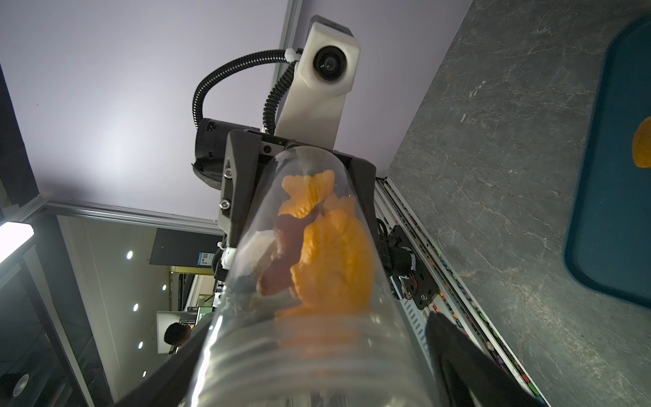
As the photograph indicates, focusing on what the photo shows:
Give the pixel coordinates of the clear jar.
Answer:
(302, 346)

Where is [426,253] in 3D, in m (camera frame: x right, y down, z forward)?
(0.230, 0.120, 0.529)

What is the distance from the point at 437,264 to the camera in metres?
0.500

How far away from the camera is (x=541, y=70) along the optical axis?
363 millimetres

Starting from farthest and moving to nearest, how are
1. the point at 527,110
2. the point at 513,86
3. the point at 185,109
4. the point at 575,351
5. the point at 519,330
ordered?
the point at 185,109
the point at 513,86
the point at 527,110
the point at 519,330
the point at 575,351

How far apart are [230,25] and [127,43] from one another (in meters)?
0.215

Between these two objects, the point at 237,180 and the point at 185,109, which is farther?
the point at 185,109

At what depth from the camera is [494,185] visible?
1.320 ft

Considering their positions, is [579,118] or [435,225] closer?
[579,118]

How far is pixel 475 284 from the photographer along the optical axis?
407 mm

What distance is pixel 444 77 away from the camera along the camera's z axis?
0.556m

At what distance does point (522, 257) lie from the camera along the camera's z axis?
34.5 centimetres

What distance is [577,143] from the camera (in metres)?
0.307

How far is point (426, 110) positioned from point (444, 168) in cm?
17.5

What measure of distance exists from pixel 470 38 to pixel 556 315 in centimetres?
51.4

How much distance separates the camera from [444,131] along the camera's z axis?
530 mm

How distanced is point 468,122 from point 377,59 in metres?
0.264

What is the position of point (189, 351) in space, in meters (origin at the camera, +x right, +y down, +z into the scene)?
(-0.045, 0.047, 0.074)
